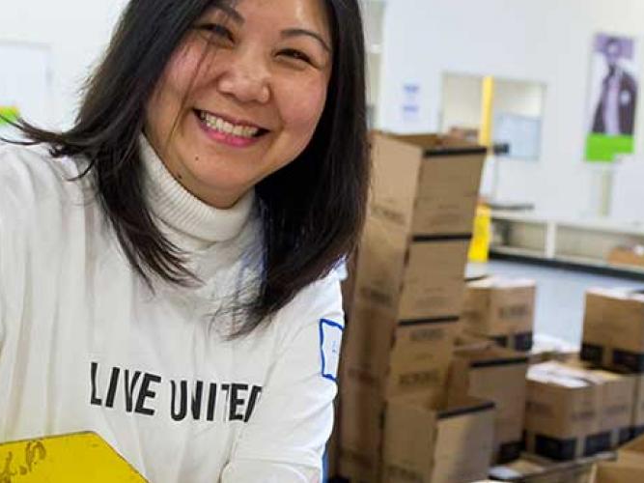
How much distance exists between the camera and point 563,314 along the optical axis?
7.26m

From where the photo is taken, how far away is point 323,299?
1.24m

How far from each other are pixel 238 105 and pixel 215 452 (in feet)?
1.18

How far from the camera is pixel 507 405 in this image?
343 centimetres

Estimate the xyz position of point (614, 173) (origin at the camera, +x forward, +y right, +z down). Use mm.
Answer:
(11759, 3169, -741)

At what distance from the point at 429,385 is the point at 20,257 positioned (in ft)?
7.71

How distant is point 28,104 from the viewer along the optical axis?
26.3 ft

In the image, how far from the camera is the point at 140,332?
1039 millimetres

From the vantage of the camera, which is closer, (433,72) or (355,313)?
(355,313)

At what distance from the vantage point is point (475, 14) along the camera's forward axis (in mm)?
9932

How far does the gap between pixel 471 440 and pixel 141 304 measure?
7.15 ft

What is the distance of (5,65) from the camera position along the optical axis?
7.82m

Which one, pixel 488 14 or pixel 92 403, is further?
pixel 488 14

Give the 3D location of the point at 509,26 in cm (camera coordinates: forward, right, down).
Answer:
(1024, 178, -205)

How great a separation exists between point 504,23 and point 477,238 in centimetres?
213

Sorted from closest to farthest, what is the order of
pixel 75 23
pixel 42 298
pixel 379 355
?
pixel 42 298, pixel 379 355, pixel 75 23

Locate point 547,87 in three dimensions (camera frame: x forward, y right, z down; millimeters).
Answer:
(10784, 2251, -1545)

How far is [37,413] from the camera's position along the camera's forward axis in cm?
100

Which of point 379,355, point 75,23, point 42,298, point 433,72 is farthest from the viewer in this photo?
point 433,72

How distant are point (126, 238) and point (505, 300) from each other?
273 centimetres

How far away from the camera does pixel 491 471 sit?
3.34m

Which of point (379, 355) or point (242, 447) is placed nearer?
point (242, 447)

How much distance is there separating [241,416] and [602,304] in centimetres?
285
